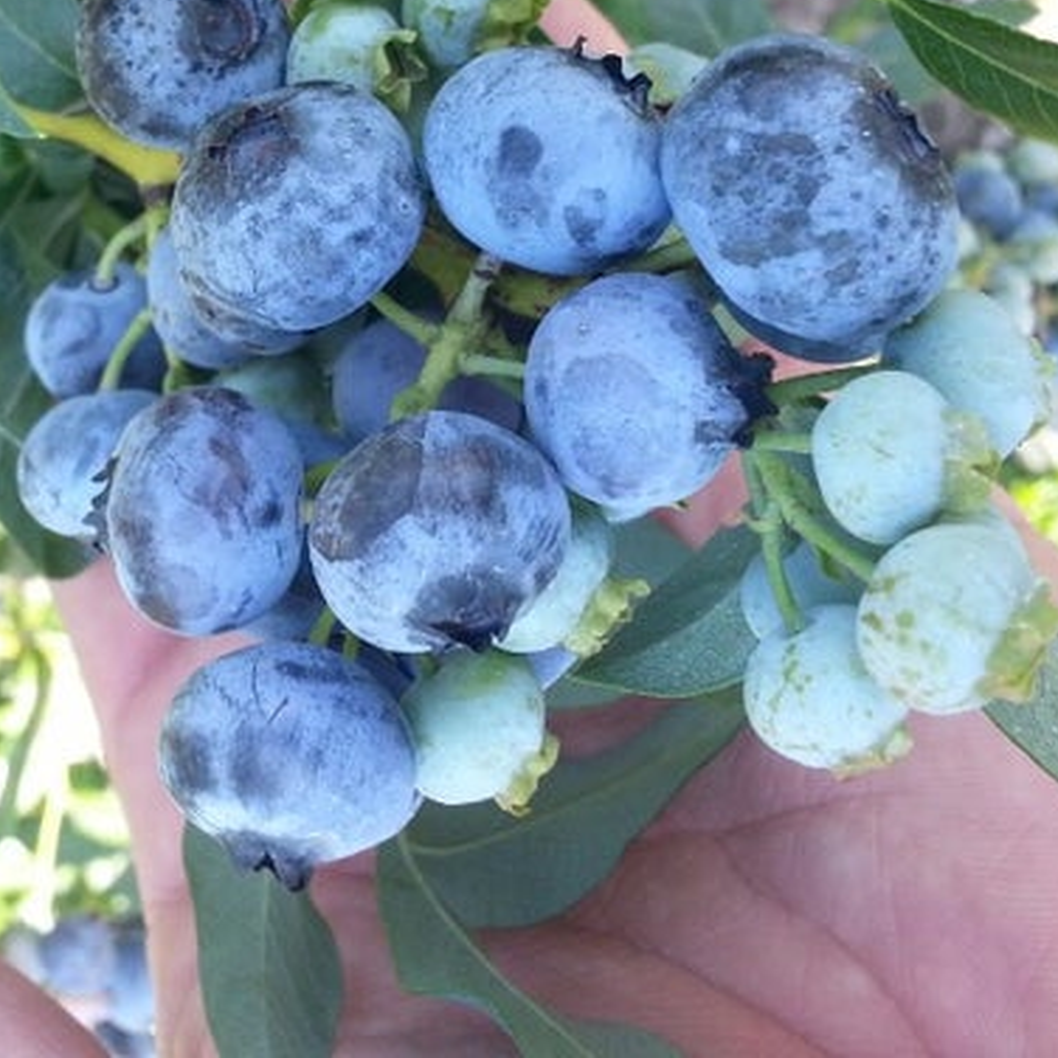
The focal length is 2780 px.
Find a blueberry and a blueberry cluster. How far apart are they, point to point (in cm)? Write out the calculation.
Blueberry: at (808, 195), depth ≈ 15.7 cm
Blueberry cluster: at (491, 347), depth ≈ 17.3 cm
Gap across the image ≈ 1.9 cm
Depth gap = 17.3 - 15.7 = 1.6 cm
Distance = sqrt(gap across the image^2 + depth gap^2) = sqrt(1.9^2 + 1.6^2) = 2.5 cm
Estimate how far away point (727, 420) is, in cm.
16.0
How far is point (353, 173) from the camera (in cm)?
16.2
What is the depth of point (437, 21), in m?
0.17
